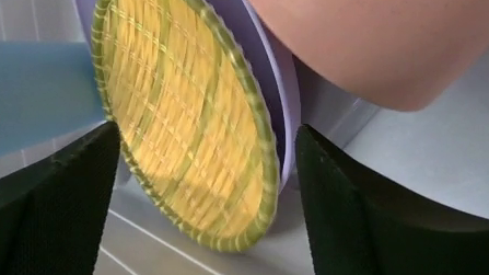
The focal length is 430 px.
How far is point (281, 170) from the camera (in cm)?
19.3
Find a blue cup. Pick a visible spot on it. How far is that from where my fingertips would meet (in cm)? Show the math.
Where the fingertips would meet: pixel (206, 132), depth ≈ 14.9 cm
Blue cup: pixel (20, 93), depth ≈ 28.3 cm
Forward = object depth − fingertip depth = 28.3 − 14.9 = 13.4 cm
Right of the fingertips ≈ -12.8 cm
Down from the fingertips ≈ -0.8 cm
Straight-line distance = √(forward² + right² + down²) = √(13.4² + (-12.8)² + (-0.8)²) = 18.5 cm
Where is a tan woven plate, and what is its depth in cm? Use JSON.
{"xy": [175, 80], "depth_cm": 25.6}
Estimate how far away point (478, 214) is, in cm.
16.5
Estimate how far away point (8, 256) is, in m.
0.074
